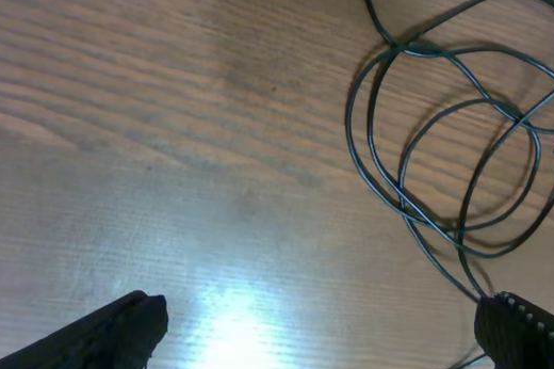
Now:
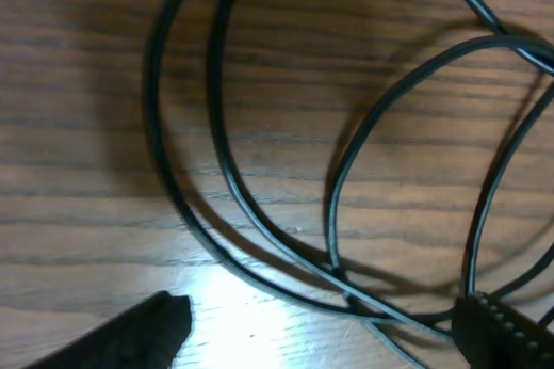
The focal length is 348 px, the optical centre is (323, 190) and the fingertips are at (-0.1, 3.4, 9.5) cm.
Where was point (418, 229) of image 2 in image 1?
[440, 183]
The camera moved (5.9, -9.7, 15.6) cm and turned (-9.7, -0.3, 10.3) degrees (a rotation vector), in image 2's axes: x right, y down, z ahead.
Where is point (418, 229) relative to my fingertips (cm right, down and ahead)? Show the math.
Same point in image 1: (440, 183)
Lens distortion: small
With the camera's turn undone = (440, 183) rotated by (9.7, 0.3, -10.3) degrees = (436, 102)
Disparity in y = 102 − 229 = -127 px
Pixels from centre = 102 − 190 = -88 px
Depth = (focal length × move down − pixels from centre × move ahead) ÷ disparity = (348 × (-9.7) − (-88) × 15.6) ÷ (-127) = (-3375.6 − (-1372.8)) ÷ (-127) = -2002.8 ÷ (-127) = 15.8 cm
Right of the camera = (x − centre x) × depth ÷ focal length = (418 − 323) × 15.8 ÷ 348 = 4.3 cm
Down from the camera = (y − centre y) × depth ÷ focal length = (229 − 190) × 15.8 ÷ 348 = 1.8 cm
Offset = (right, down, depth) − fingertips = (4.3, 1.8, 15.8) − (-0.1, 3.4, 9.5) = (4.4, -1.6, 6.3) cm
Between the fingers? no
